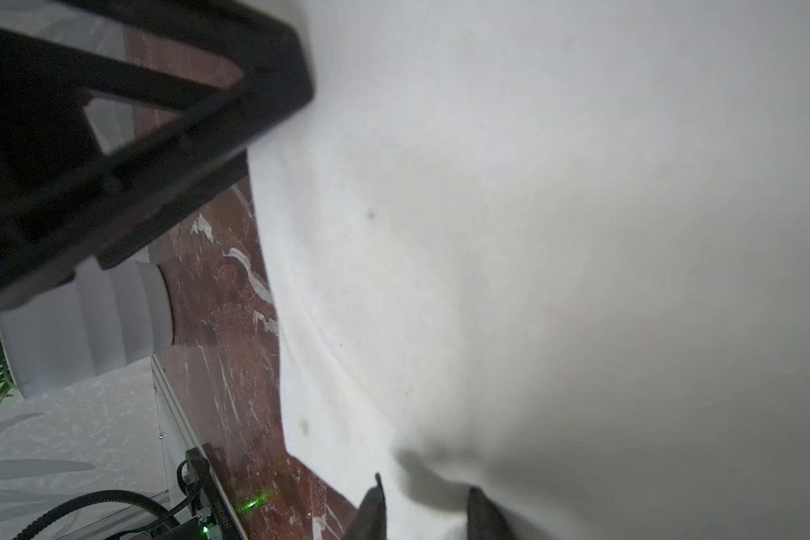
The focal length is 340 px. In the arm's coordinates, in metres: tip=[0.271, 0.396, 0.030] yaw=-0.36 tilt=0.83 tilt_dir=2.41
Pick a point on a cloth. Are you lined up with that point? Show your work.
Cloth: at (589, 210)
Going straight down, the gripper lands at: (441, 486)
Error right in the image ≈ 0.040 m
Error up in the image ≈ 0.071 m
Image right, in the arm's axes = (cos(yaw), sin(yaw)) = (cos(-0.36), sin(-0.36)) = (0.936, -0.352)
Image up, in the arm's axes = (-sin(yaw), cos(yaw)) = (0.352, 0.936)
Move = error right × image right + error up × image up = 0.040 × (0.936, -0.352) + 0.071 × (0.352, 0.936) = (0.062, 0.052) m
Target = tip + move = (0.271, 0.396) + (0.062, 0.052) = (0.333, 0.448) m
Distance to move = √(0.062² + 0.052²) = 0.081 m
Lined up (within 0.02 m)? 0.081 ≥ 0.02, so no
